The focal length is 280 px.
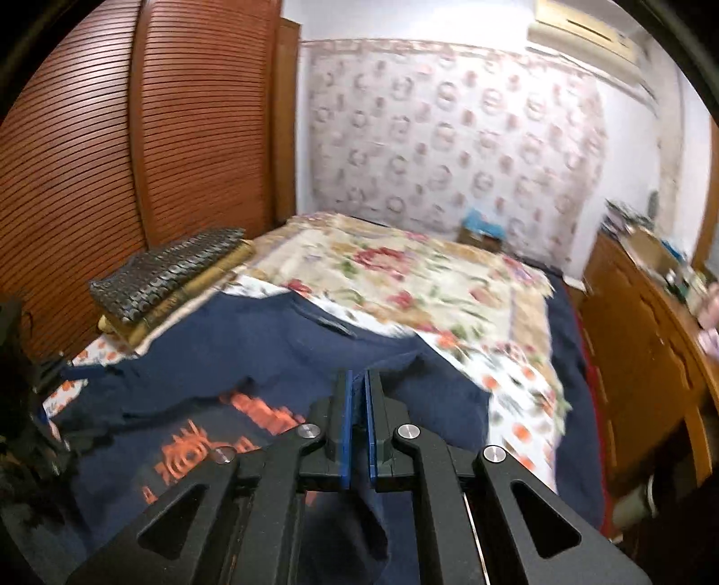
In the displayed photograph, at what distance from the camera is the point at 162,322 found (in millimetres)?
353

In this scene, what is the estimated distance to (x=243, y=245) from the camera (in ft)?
1.622

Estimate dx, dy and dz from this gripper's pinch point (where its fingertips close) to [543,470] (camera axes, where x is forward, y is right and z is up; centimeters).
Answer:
(10.4, 21.6, -15.4)

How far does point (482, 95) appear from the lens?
4.321 feet

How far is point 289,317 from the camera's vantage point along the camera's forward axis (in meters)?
0.423

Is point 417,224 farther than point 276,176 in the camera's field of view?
Yes

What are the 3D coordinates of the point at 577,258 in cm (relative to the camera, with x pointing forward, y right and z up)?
(157.6, 161.3, 36.7)

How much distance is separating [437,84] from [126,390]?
214.6 centimetres

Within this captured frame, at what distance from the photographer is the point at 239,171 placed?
106.8cm

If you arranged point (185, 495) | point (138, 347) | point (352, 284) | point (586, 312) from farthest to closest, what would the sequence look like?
point (586, 312) → point (352, 284) → point (138, 347) → point (185, 495)

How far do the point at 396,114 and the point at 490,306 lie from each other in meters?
1.540

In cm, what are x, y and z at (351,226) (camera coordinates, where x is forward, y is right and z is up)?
(145.4, -3.9, 43.7)

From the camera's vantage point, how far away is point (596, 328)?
1.302m

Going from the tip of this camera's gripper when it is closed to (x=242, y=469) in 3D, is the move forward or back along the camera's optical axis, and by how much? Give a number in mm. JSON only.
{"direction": "back", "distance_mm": 67}

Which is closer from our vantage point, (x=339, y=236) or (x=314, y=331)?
(x=314, y=331)

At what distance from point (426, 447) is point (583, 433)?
787mm

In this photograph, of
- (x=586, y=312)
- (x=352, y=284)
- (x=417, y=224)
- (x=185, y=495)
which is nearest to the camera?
(x=185, y=495)

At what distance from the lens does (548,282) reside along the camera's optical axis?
1126 millimetres

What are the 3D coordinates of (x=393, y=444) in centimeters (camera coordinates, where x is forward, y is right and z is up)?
(7.5, 1.0, -3.9)

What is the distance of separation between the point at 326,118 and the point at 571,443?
240.4cm

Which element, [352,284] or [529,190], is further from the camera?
[529,190]

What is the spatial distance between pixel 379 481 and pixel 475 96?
2083 millimetres

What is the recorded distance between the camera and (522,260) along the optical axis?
168.3 centimetres

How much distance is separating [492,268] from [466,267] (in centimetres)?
13.5

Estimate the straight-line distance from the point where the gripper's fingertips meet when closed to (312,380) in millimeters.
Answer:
224

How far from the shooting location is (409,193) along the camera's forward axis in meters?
1.937

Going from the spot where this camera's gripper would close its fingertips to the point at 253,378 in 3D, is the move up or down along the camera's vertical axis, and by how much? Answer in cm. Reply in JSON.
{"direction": "down", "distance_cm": 5.1}
